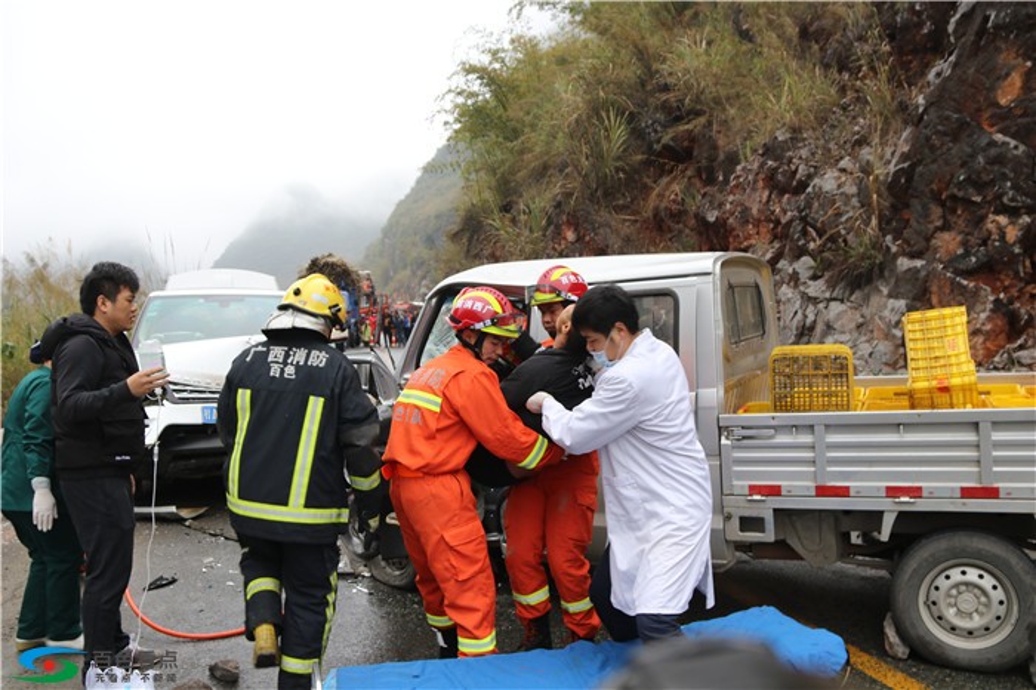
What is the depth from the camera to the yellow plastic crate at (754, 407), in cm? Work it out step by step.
Edge pixels: (738, 409), (771, 408)
Real size across the view: about 19.0 cm
Size in the image = sqrt((771 - 738)^2 + (409 - 408)^2) = 33 px
Focal length: about 800 px
Depth = focal length * real size / size in the image = 800 * 19.0 / 33 = 460.6 cm
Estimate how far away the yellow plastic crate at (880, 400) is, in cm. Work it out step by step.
Edge pixels: (855, 400), (909, 397)
Real size across the view: about 32.1 cm
Size in the image = sqrt((909 - 855)^2 + (400 - 397)^2) = 54 px
Depth = focal length * real size / size in the image = 800 * 32.1 / 54 = 475.6 cm
